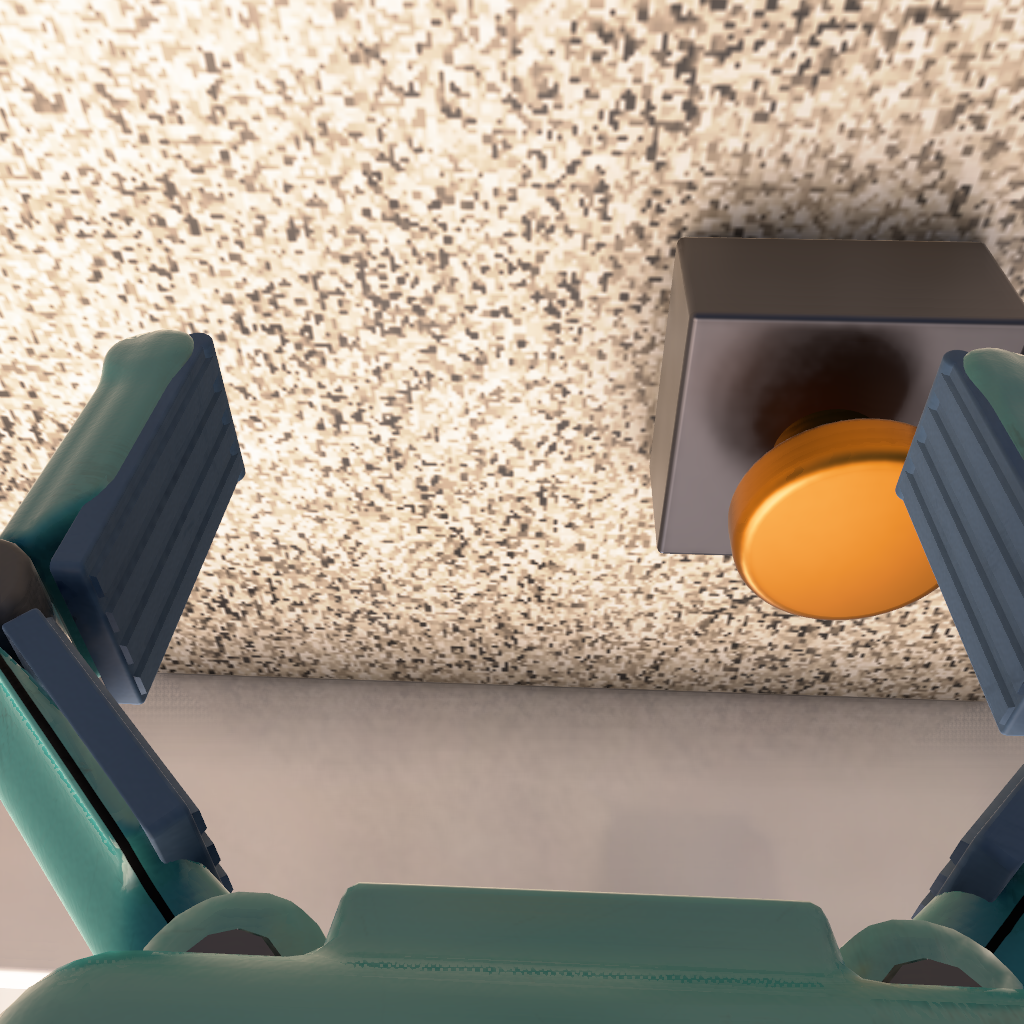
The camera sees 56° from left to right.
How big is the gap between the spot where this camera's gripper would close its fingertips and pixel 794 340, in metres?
0.11

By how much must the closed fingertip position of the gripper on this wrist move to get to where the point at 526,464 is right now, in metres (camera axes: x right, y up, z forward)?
(-0.004, 0.001, 0.172)

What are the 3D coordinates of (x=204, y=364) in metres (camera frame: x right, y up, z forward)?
(-0.041, 0.019, 0.126)

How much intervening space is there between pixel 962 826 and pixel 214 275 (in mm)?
309

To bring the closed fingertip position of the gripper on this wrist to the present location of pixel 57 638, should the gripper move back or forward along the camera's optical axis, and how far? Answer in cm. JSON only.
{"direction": "back", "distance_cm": 4.6}

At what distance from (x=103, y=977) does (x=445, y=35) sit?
215 mm

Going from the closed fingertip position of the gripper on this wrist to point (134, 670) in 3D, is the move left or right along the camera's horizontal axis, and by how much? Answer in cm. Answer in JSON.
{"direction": "left", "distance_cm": 5.1}

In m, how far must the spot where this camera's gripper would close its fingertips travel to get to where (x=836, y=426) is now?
0.10

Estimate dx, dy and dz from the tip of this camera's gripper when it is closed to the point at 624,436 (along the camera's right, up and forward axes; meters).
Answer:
(0.027, 0.009, 0.162)

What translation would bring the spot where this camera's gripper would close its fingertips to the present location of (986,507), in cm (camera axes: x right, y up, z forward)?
(4.8, -1.4, -2.2)

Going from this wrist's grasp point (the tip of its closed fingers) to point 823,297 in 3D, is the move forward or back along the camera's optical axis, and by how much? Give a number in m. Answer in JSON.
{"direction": "forward", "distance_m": 0.092}

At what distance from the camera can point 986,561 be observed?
11.3 centimetres

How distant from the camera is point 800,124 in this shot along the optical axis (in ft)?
0.76

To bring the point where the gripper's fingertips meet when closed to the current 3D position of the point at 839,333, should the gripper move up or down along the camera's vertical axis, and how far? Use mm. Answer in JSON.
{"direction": "up", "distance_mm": 27}

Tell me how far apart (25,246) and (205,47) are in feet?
0.26

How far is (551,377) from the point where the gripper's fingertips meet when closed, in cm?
15.1

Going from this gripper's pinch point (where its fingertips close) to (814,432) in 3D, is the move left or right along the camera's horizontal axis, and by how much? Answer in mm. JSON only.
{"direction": "right", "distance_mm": 59}

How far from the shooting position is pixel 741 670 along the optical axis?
0.37 meters

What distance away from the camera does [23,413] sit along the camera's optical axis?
0.992 ft

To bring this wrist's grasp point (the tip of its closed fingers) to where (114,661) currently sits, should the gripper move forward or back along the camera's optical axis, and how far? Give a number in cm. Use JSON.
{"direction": "back", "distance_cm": 2.9}
